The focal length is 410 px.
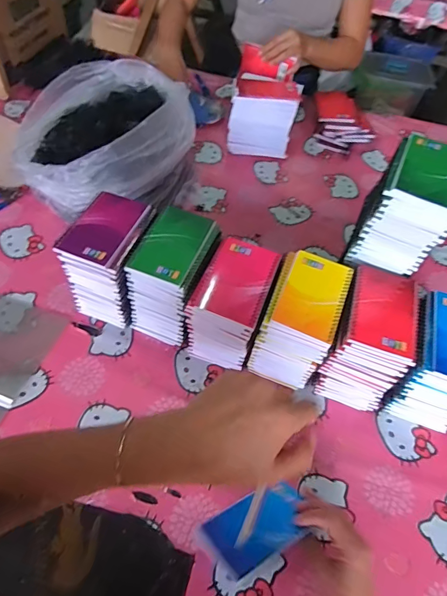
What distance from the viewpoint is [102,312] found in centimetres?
68.4

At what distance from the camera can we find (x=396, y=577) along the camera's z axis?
1.703 feet

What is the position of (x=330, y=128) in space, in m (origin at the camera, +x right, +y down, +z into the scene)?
(0.258, -0.410, 0.991)

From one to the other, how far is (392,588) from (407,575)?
0.084 ft

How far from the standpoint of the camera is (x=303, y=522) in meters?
0.479

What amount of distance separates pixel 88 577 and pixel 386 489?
39.9cm

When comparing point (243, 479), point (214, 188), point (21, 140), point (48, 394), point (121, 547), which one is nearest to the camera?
point (243, 479)

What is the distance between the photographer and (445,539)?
547 millimetres

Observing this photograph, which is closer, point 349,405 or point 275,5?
point 349,405

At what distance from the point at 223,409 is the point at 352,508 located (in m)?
0.358

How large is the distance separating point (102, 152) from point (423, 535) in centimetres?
73.0

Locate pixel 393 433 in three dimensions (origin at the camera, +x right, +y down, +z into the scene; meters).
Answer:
(0.252, 0.201, 0.620)

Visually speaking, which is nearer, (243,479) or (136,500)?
(243,479)

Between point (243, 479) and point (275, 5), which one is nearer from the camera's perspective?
point (243, 479)

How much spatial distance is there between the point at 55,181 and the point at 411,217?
56.6 centimetres

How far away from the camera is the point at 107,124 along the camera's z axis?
0.742 m

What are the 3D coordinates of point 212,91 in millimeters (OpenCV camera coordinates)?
(-31, -581, 1143)

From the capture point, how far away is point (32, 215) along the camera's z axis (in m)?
0.802

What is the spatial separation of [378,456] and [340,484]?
0.072 m

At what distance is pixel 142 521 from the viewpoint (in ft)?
1.723

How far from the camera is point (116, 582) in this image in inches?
19.38

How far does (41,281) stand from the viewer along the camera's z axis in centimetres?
72.0

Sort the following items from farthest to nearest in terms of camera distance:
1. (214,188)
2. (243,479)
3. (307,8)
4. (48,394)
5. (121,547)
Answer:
(307,8) > (214,188) > (48,394) > (121,547) > (243,479)
